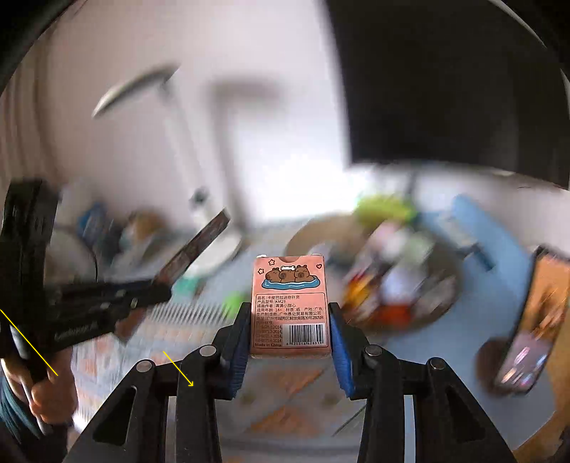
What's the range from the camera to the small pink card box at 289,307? 0.106 m
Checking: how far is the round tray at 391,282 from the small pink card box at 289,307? 0.205 m
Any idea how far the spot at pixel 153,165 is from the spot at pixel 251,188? 0.300 m
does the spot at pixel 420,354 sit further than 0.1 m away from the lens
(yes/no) yes
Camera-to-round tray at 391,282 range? 0.259 m
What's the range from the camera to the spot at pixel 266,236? 0.523 m
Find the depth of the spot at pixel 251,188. 0.557 m
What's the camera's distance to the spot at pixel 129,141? 0.467 m
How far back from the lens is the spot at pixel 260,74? 0.382 m
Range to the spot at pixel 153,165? 0.515 m
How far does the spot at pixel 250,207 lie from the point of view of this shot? 0.588 m
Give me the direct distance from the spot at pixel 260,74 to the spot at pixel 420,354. 0.602 m
